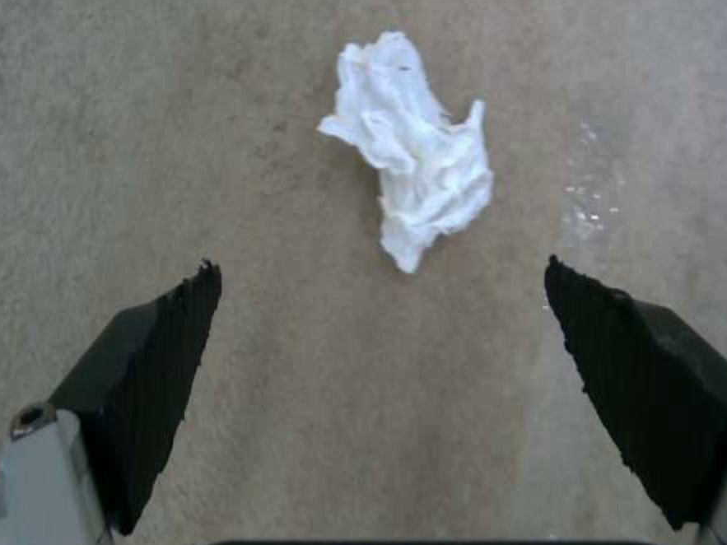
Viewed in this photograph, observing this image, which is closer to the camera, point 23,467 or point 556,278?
point 23,467

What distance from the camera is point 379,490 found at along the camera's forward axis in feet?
0.785

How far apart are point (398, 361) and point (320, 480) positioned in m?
0.071

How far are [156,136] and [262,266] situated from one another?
0.267 ft

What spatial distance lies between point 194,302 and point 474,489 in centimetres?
21.1

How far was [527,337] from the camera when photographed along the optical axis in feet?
0.888

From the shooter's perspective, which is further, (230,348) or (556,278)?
(230,348)

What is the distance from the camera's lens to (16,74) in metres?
0.208

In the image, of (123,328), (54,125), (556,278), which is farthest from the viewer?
(54,125)

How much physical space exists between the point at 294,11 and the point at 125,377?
0.225 m

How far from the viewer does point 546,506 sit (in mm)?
262

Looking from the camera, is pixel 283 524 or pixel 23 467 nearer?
pixel 23 467

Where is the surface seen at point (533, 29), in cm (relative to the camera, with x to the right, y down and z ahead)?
(12.6, -13.4, 29.7)

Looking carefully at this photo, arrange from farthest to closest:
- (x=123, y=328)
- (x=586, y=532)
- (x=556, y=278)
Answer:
(x=586, y=532), (x=556, y=278), (x=123, y=328)

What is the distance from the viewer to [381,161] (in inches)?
8.77

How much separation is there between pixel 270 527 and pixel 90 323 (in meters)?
0.129

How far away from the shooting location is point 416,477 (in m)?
0.245

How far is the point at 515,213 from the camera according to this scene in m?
0.277

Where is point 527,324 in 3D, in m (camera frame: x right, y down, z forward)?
(0.111, 0.027, 0.271)

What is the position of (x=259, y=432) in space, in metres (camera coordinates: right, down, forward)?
(-0.059, 0.069, 0.226)

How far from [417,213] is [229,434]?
144mm

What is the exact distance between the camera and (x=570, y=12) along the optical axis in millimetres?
307

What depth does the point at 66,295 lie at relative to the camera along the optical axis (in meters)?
0.207
